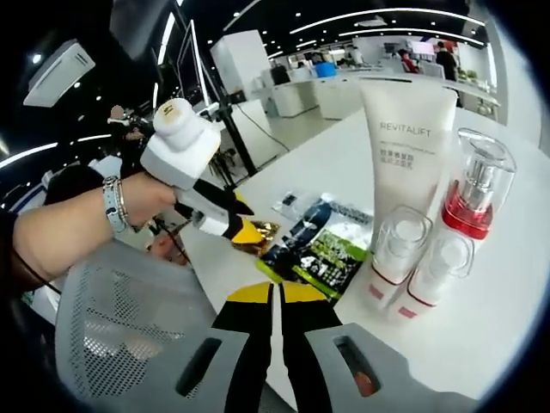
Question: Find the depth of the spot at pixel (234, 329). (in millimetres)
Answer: 61mm

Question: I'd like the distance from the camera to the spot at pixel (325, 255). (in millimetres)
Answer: 213mm

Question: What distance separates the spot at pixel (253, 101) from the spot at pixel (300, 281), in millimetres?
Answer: 2160mm

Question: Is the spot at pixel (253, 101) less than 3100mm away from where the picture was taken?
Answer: yes

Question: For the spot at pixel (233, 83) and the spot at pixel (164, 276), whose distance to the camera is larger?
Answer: the spot at pixel (233, 83)

